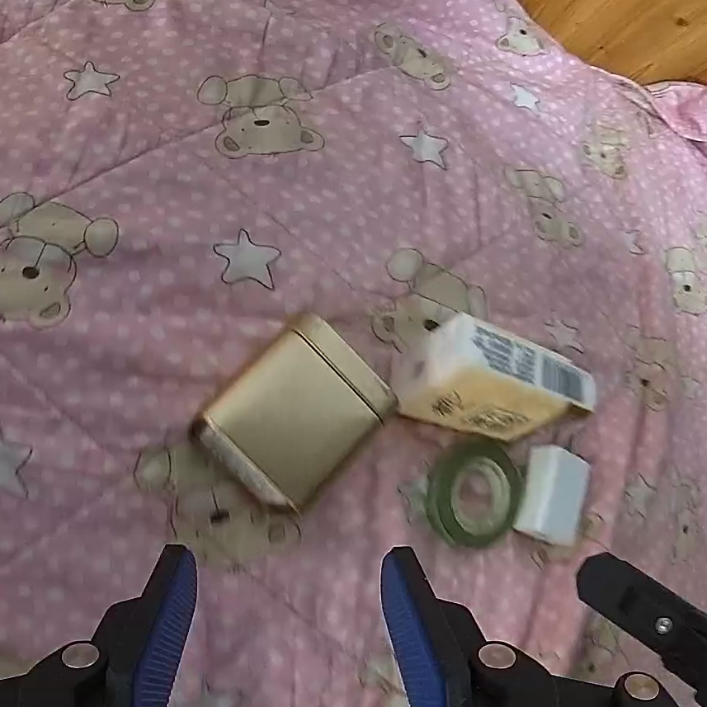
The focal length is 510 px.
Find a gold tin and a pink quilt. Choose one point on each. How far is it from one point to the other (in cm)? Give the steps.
Gold tin: pixel (292, 417), depth ~ 15.4 cm
Pink quilt: pixel (123, 141), depth ~ 19.2 cm
Gap across the image ~ 14.5 cm
Depth gap = 19.2 - 15.4 = 3.8 cm
Distance = sqrt(gap across the image**2 + depth gap**2) = sqrt(14.5**2 + 3.8**2) = 15.0 cm
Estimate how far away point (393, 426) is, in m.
0.211
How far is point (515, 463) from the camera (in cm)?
22.8
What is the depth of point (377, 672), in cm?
19.7
